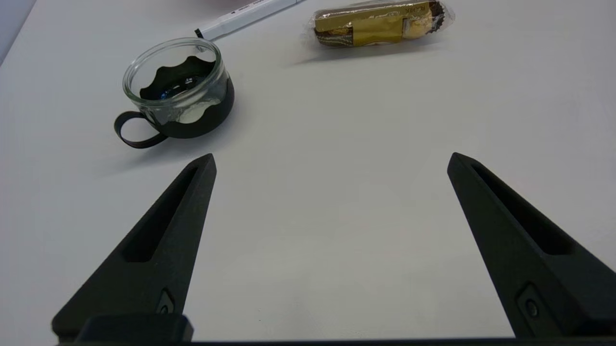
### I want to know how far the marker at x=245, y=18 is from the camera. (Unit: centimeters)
34 centimeters

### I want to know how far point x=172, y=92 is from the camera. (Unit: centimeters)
27 centimeters

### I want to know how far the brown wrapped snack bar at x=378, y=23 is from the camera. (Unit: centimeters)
27 centimeters

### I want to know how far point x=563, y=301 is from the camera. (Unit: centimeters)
7 centimeters

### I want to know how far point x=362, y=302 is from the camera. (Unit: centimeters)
18 centimeters

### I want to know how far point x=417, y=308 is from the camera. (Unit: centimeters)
17 centimeters

